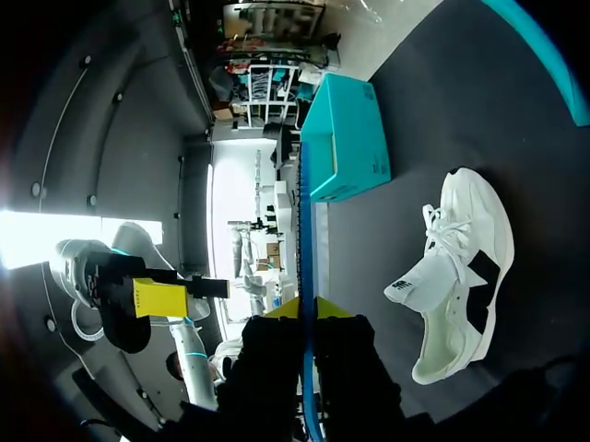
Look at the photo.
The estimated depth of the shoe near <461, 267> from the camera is sixteen centimetres.
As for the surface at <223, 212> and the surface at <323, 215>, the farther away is the surface at <223, 212>.
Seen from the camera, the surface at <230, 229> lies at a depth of one hundred sixty-one centimetres.
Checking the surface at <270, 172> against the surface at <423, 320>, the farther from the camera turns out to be the surface at <270, 172>.
